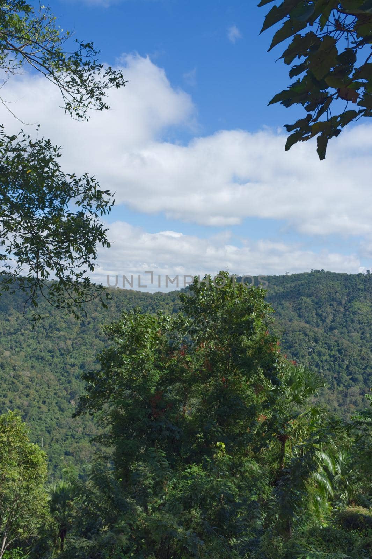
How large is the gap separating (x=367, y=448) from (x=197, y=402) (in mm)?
3756

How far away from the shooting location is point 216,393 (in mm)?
8070

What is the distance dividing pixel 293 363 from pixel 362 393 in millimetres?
35673

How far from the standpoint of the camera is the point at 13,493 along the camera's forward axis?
43.9 feet

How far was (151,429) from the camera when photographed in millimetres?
8195

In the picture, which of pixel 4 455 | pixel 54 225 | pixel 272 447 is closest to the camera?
pixel 54 225

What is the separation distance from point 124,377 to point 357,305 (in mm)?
68220

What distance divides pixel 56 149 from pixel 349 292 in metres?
79.6

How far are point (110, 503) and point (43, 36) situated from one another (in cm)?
565

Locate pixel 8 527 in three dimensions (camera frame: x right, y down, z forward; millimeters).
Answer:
(-5856, 8163, 13445)

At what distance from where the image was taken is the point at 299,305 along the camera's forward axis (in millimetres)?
73625

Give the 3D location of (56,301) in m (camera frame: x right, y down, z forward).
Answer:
(-1.42, 0.24, 4.47)

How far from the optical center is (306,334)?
5622 centimetres

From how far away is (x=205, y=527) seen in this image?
15.0 ft

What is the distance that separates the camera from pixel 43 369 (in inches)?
2968

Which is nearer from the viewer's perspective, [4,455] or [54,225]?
[54,225]

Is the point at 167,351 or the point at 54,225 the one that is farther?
the point at 167,351

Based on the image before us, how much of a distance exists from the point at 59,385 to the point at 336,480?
218 ft

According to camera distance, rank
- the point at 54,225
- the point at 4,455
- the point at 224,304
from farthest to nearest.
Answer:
the point at 4,455, the point at 224,304, the point at 54,225

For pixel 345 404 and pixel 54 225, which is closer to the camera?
pixel 54 225

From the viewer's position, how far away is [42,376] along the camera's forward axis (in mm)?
71750

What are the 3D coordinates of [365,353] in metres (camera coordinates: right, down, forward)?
(22.85, 9.38, 51.84)

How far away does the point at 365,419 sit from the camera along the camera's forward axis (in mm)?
7316
